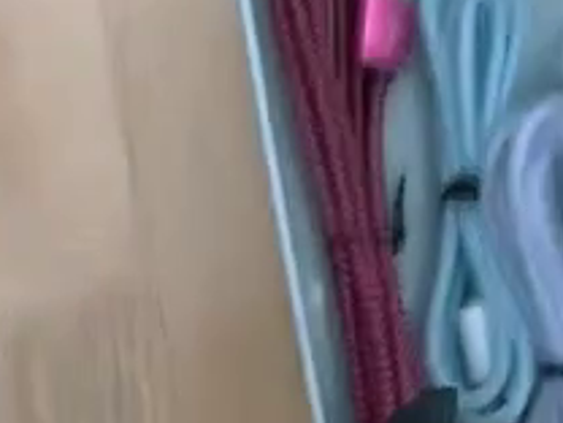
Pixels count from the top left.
Q: How far would I have to move to get from the surface at (x=545, y=231) to the surface at (x=388, y=191) in a straight line (cm)?
A: 4.1 cm
Q: How far from the camera would you say the surface at (x=12, y=389) is (cm)?
A: 19.8 cm
Q: Depth estimate for the surface at (x=388, y=191), please. Answer in cm.
A: 20.3 cm
Q: Check whether the surface at (x=548, y=6) lies at a greater depth than the surface at (x=545, y=231). (Y/N)
A: Y
Q: In three-dimensional space, how far apart are the surface at (x=548, y=6) and the surface at (x=33, y=229) (cm)?
A: 12.8 cm
Q: Depth of the surface at (x=388, y=14) from the viewer (cm)?
A: 20.5 cm
Q: depth from camera for the surface at (x=328, y=131)
Answer in cm.
A: 19.9 cm
Q: How much is the distance from the surface at (x=388, y=14) to the surface at (x=328, y=131) (cm)?
A: 3.1 cm
